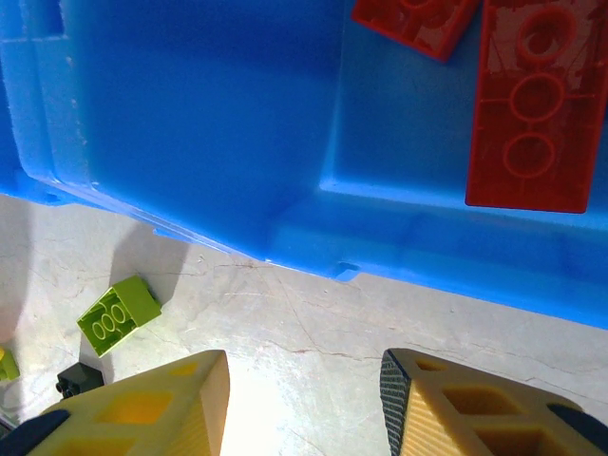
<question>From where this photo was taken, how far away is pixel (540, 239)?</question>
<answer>It's about 10.9 centimeters away.</answer>
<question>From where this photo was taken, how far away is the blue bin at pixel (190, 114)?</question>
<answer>It's about 8.5 centimeters away.</answer>
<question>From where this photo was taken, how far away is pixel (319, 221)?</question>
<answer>It's about 12.1 centimeters away.</answer>
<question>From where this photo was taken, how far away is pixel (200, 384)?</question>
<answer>It's about 7.2 centimeters away.</answer>
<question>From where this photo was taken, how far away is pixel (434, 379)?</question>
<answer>It's about 7.2 centimeters away.</answer>
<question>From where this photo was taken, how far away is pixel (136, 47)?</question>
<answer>It's about 7.0 centimeters away.</answer>
